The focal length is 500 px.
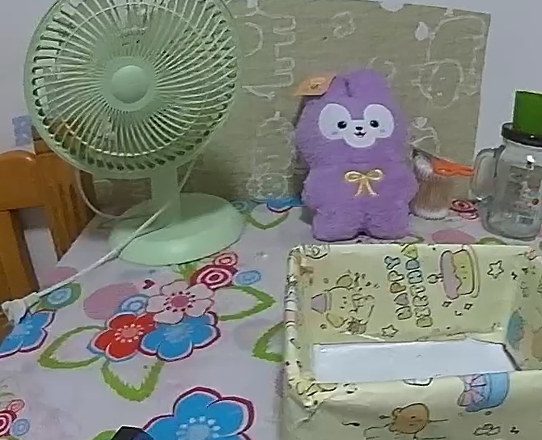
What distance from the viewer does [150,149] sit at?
0.479 meters

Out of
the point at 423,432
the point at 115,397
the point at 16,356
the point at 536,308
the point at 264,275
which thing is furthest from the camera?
the point at 264,275

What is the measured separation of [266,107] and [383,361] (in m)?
0.414

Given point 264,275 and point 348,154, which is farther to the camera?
point 348,154

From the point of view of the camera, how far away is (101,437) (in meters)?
0.326

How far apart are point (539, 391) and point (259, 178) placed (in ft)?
1.766

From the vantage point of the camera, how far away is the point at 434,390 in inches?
8.88

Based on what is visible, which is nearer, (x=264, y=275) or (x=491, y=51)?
(x=264, y=275)

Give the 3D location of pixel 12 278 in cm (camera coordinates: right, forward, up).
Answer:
(-43.5, 74.9, -8.1)

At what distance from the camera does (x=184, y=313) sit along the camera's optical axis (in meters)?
0.470

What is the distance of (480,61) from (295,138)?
0.933 feet

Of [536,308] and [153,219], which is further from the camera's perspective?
[153,219]

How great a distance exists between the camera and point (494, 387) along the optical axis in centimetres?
22.5

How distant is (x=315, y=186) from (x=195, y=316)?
22.1 cm

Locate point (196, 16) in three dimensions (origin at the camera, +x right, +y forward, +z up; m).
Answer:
(-0.074, 0.433, 0.189)

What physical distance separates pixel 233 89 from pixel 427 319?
0.288m

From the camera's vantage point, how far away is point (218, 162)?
0.709 metres

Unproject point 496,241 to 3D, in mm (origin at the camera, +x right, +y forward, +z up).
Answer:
(283, 584, -22)

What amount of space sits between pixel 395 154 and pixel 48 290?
0.434 m

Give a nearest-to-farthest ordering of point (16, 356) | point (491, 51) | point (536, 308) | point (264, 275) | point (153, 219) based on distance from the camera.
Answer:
point (536, 308) < point (16, 356) < point (264, 275) < point (153, 219) < point (491, 51)

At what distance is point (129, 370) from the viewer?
0.390m

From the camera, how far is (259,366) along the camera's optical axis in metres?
0.392

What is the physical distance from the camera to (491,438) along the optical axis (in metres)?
0.241
